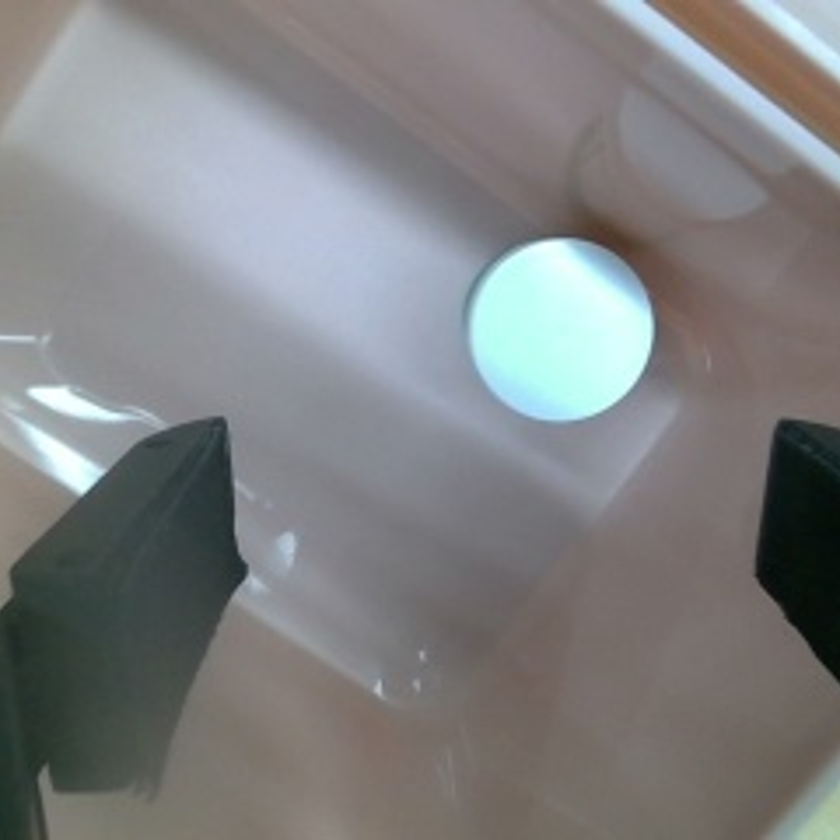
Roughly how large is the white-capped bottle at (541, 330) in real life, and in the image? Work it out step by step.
Actual size: about 4.0 cm
Edges: (467, 330), (652, 330)
Apparent size = 652 - 467 = 185 px
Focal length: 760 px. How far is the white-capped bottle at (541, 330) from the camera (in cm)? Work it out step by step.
Depth = focal length * actual size / apparent size = 760 * 4.0 / 185 = 16.4 cm
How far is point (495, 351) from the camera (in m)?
0.166
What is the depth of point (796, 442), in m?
0.090
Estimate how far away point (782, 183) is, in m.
0.102
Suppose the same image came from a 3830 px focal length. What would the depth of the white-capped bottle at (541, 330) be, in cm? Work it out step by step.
Depth = focal length * actual size / apparent size = 3830 * 4.0 / 185 = 82.8 cm
